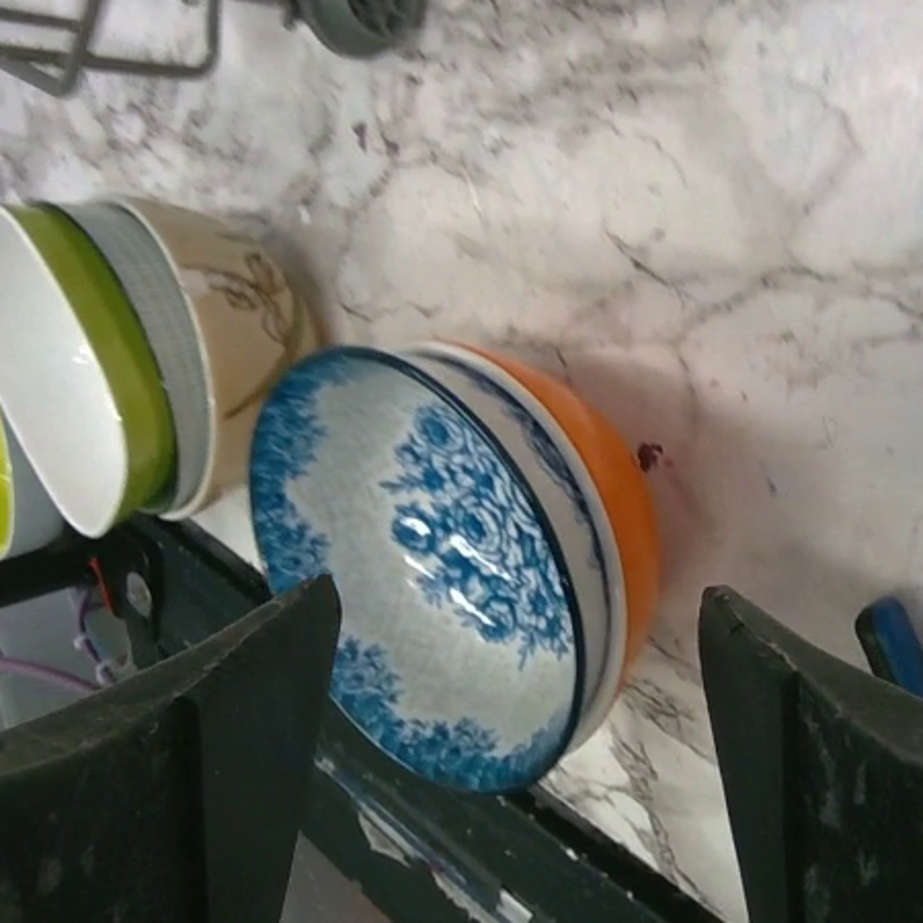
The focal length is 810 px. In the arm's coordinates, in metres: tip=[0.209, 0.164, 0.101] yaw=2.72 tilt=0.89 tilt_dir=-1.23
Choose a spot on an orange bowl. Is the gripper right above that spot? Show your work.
Orange bowl: at (610, 460)
Going straight down, the gripper lands at: (583, 571)
Gap right in the image ≈ -0.015 m, ignoring height (the point only appears right of the landing spot because of the viewpoint)
Gap up in the image ≈ 0.016 m
Image right, in the arm's axes = (cos(yaw), sin(yaw)) = (cos(2.72), sin(2.72)) = (-0.912, 0.409)
Image up, in the arm's axes = (-sin(yaw), cos(yaw)) = (-0.409, -0.912)
Move = gap right × image right + gap up × image up = -0.015 × (-0.912, 0.409) + 0.016 × (-0.409, -0.912) = (0.007, -0.021) m
Goal = tip + move = (0.209, 0.164) + (0.007, -0.021) = (0.216, 0.143) m
Distance to move = √(0.007² + (-0.021)²) = 0.022 m
Lined up (within 0.02 m)? 0.022 ≥ 0.02, so no
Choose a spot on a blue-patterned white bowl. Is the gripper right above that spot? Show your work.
Blue-patterned white bowl: at (382, 487)
Going straight down, the gripper lands at: (583, 571)
Gap right in the image ≈ -0.099 m
Gap up in the image ≈ -0.003 m
Image right, in the arm's axes = (cos(yaw), sin(yaw)) = (cos(2.72), sin(2.72)) = (-0.912, 0.409)
Image up, in the arm's axes = (-sin(yaw), cos(yaw)) = (-0.409, -0.912)
Move = gap right × image right + gap up × image up = -0.099 × (-0.912, 0.409) + (-0.003) × (-0.409, -0.912) = (0.092, -0.038) m
Goal = tip + move = (0.209, 0.164) + (0.092, -0.038) = (0.301, 0.126) m
Distance to move = √(0.092² + (-0.038)²) = 0.100 m
Lined up (within 0.02 m)? 0.100 ≥ 0.02, so no
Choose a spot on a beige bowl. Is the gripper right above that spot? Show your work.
Beige bowl: at (255, 327)
Going straight down, the gripper lands at: (583, 571)
Gap right in the image ≈ -0.159 m
Gap up in the image ≈ 0.044 m
Image right, in the arm's axes = (cos(yaw), sin(yaw)) = (cos(2.72), sin(2.72)) = (-0.912, 0.409)
Image up, in the arm's axes = (-sin(yaw), cos(yaw)) = (-0.409, -0.912)
Move = gap right × image right + gap up × image up = -0.159 × (-0.912, 0.409) + 0.044 × (-0.409, -0.912) = (0.127, -0.105) m
Goal = tip + move = (0.209, 0.164) + (0.127, -0.105) = (0.336, 0.059) m
Distance to move = √(0.127² + (-0.105)²) = 0.165 m
Lined up (within 0.02 m)? 0.165 ≥ 0.02, so no
